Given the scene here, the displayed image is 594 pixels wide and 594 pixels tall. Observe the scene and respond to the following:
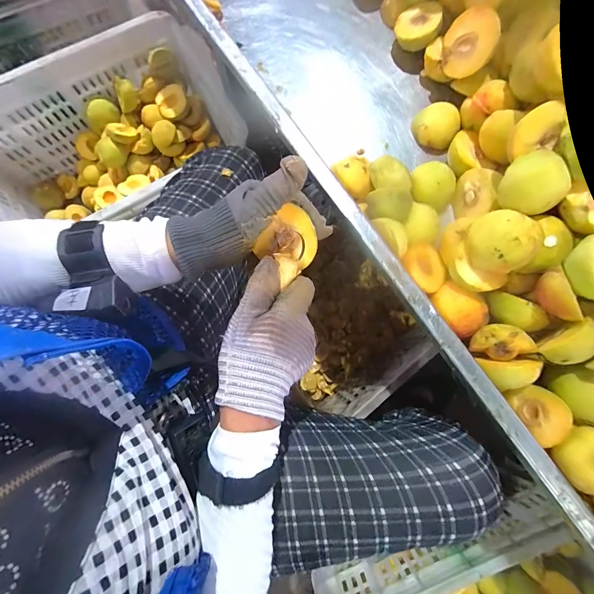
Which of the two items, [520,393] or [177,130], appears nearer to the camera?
[520,393]

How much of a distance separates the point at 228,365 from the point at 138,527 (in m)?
0.111

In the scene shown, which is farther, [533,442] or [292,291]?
[533,442]

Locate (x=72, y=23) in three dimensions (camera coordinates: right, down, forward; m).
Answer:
(-0.473, -0.575, 0.637)

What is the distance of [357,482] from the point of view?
300 millimetres

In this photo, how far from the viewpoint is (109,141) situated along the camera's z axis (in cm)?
64.9

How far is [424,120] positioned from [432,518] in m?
0.466

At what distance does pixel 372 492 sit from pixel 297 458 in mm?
82

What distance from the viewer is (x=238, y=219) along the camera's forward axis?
9.58 inches

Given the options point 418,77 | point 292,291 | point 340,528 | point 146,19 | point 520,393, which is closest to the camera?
point 292,291

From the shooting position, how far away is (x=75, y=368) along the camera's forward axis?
0.219 m

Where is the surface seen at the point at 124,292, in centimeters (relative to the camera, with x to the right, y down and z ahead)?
(-14.6, -0.4, 25.6)

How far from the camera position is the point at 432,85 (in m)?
0.444

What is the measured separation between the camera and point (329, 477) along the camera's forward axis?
309mm

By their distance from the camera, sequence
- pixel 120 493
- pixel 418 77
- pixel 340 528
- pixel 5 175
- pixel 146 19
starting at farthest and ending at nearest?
pixel 5 175 → pixel 146 19 → pixel 418 77 → pixel 340 528 → pixel 120 493

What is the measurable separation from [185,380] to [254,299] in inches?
5.48

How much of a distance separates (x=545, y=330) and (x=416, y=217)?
19.4cm

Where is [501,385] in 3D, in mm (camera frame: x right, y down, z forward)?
(224, 97, 331)

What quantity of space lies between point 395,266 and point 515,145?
0.173 meters

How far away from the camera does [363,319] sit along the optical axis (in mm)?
693

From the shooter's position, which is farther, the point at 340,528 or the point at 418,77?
the point at 418,77

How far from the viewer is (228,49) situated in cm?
38.3

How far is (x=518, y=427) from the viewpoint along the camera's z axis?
309 mm
